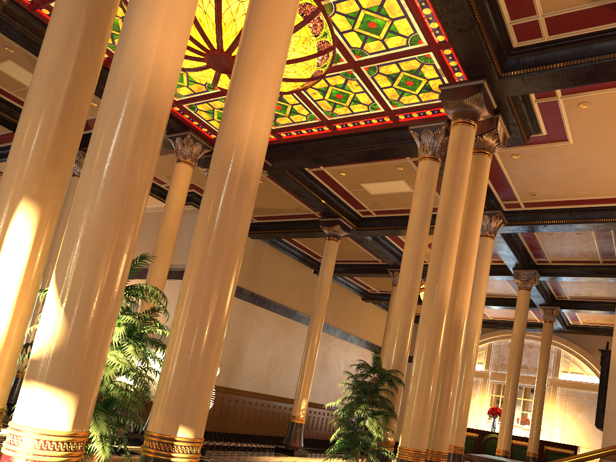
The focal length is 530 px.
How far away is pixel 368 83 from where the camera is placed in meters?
8.56

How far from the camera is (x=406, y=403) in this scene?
6.42 meters

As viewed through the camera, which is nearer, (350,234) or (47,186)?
(47,186)

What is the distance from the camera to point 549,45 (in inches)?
275

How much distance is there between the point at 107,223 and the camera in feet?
9.37

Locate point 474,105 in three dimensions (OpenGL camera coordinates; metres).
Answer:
(2.27, 1.71, -7.51)

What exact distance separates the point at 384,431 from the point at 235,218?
434cm

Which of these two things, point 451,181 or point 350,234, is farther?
point 350,234

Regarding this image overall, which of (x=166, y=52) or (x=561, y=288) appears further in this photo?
(x=561, y=288)

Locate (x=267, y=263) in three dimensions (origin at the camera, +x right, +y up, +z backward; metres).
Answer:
(-1.29, -1.07, -17.25)

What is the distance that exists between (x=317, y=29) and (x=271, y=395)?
12628 mm

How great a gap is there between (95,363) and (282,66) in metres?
2.43

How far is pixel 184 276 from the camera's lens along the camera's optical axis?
354cm

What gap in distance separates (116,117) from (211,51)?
501 centimetres

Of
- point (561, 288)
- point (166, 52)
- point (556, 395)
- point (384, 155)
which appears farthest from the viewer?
point (556, 395)

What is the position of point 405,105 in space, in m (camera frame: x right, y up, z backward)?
(1.55, 2.00, -8.91)

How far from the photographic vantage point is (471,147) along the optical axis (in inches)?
293

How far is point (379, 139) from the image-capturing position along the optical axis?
9806 mm

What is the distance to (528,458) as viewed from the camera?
52.3 ft

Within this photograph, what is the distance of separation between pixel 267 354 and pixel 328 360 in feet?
12.3

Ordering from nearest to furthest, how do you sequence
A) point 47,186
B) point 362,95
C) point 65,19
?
point 47,186
point 65,19
point 362,95

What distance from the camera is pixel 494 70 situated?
7237 millimetres

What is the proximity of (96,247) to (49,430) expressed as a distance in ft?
3.03
